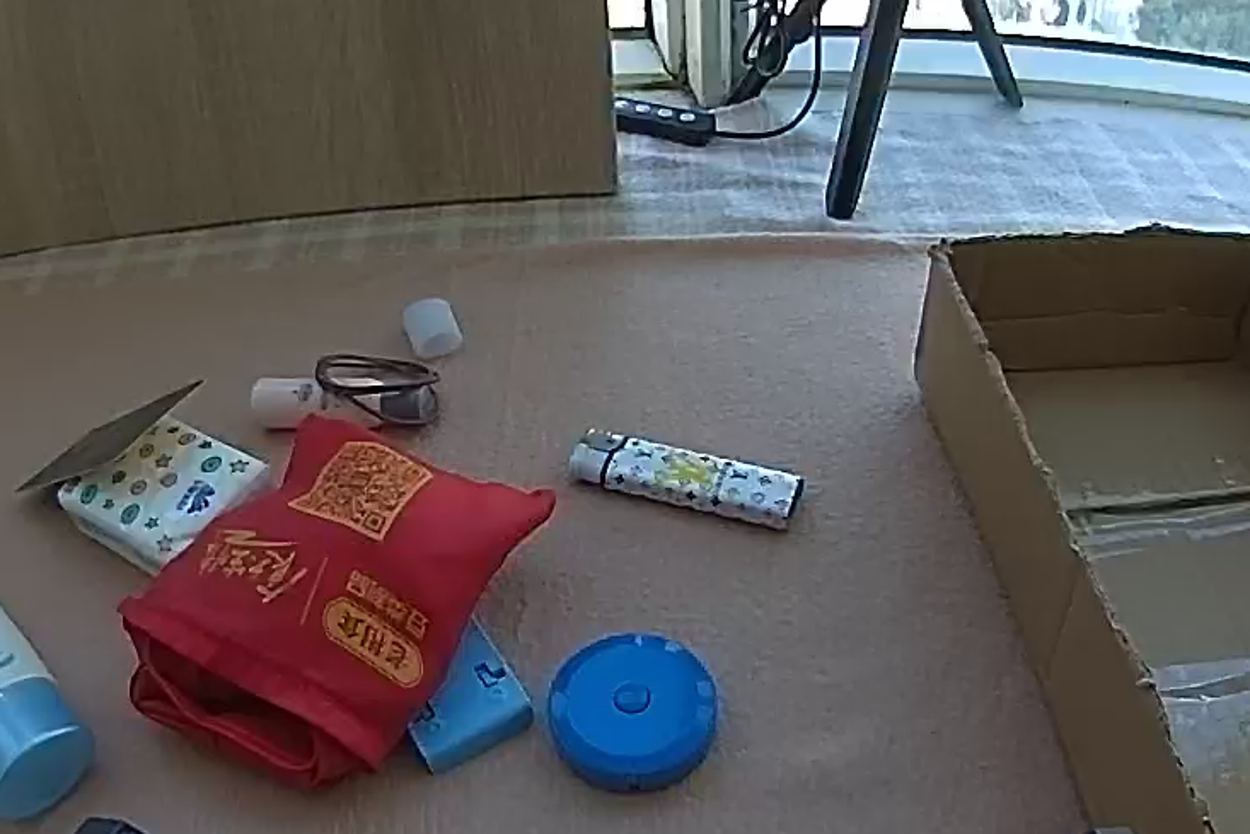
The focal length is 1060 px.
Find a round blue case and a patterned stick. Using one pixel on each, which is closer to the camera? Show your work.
Round blue case: at (633, 713), depth ≈ 30.6 cm
Patterned stick: at (688, 483), depth ≈ 37.0 cm
Compare the depths: 30.6 < 37.0
Closer to the camera: round blue case
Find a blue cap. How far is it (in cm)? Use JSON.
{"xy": [21, 749], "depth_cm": 28.7}
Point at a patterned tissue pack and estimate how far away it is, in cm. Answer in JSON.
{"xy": [164, 497], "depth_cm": 35.8}
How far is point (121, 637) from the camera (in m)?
0.352
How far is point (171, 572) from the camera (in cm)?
31.8
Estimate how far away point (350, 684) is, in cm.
29.4
